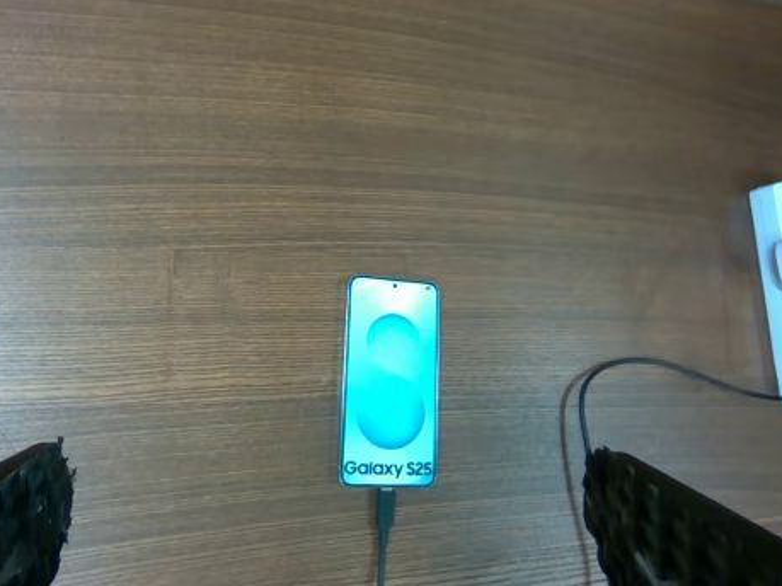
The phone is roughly 6.9 cm across.
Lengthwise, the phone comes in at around 14.4 cm.
